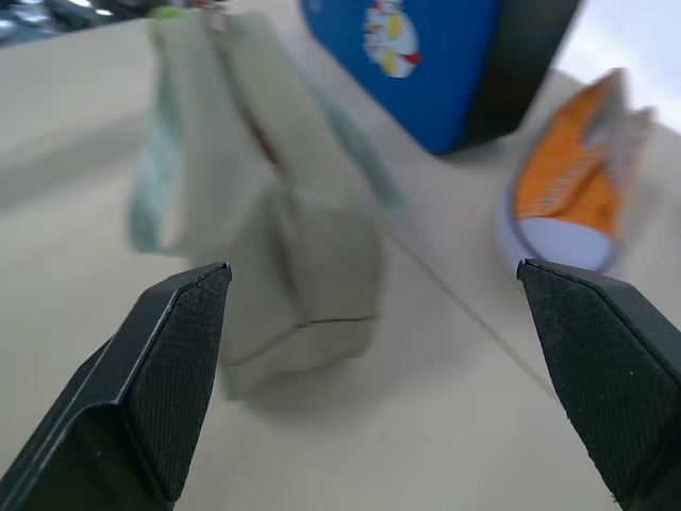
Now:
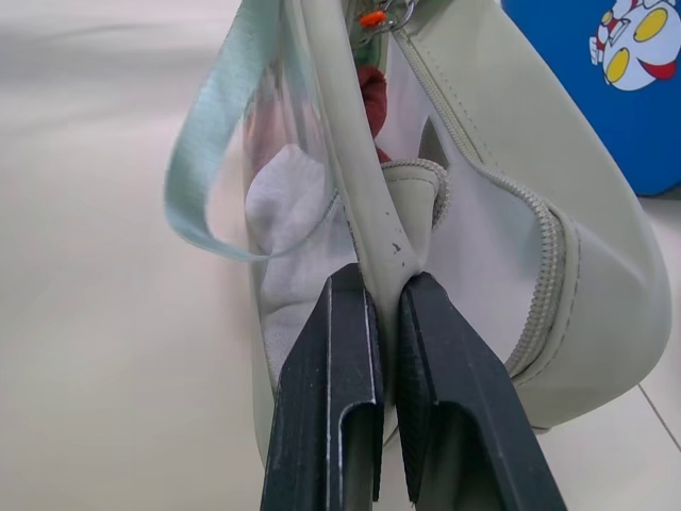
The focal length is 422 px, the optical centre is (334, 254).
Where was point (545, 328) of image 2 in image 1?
moved
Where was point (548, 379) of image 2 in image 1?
moved
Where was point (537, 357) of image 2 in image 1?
moved
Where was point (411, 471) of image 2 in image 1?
on the gripper
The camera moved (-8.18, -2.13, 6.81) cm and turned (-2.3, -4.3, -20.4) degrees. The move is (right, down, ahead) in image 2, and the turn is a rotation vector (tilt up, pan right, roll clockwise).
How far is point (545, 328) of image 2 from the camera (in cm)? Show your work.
In image 1: it moved, so can't triangulate
Depth by eye ≈ 8.1 cm
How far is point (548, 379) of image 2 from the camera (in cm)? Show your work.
In image 1: it moved, so can't triangulate
Depth by eye ≈ 8.4 cm
